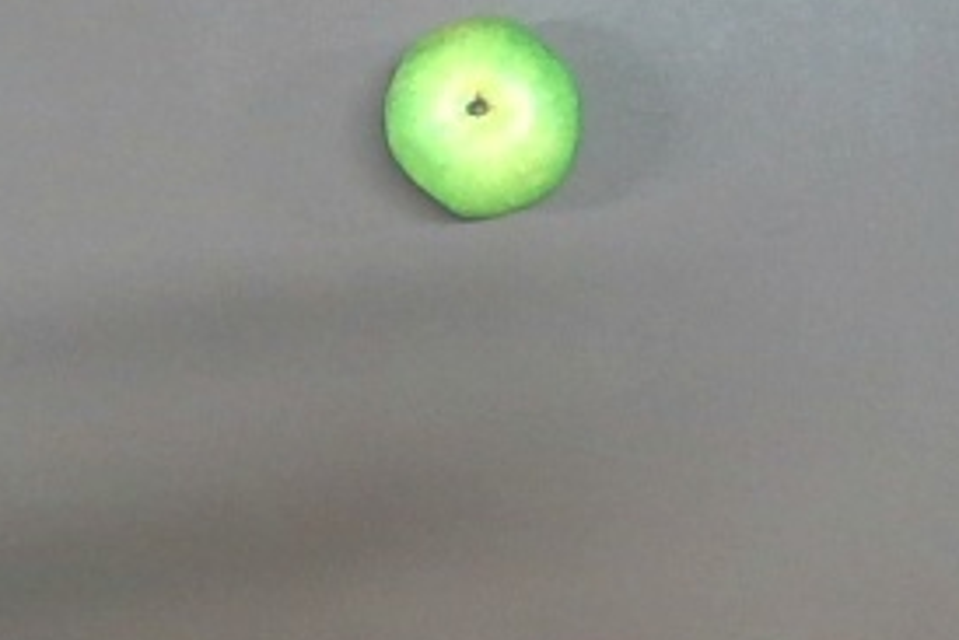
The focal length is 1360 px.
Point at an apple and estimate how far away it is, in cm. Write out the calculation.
Position in the image: (484, 106)
Edge pixels: (483, 19), (483, 218)
Size in the image = 218 − 19 = 199 px
Physical size ≈ 7.6 cm
Depth = focal length × physical size ÷ size in the image = 1360 × 7.6 ÷ 199 = 51.9 cm
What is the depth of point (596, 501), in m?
0.613
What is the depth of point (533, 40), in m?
0.527
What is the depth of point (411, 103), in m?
0.522
